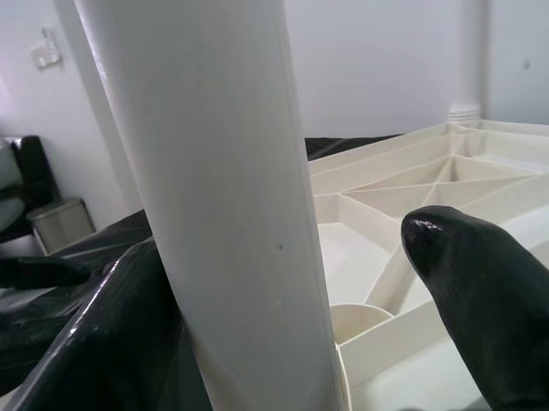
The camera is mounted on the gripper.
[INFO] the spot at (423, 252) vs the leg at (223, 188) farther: the spot at (423, 252)
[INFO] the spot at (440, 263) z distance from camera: 0.081 m
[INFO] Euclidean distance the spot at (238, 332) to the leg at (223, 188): 0.030 m
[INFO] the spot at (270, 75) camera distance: 0.061 m
